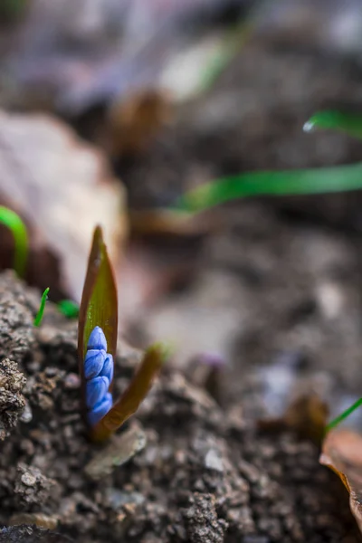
<question>Q: distance between the thin green shoot at pixel 41,309 and the young sprout at pixel 107,349 (millimetres)?</question>
<answer>19 mm</answer>
<question>How much distance separates the camera from the blue petal at pixel 100,410 (millimetres)?</question>
<answer>189 mm</answer>
<question>How far from the camera would you say the thin green shoot at pixel 41,309 is (millimetres)?</question>
<answer>190 mm</answer>
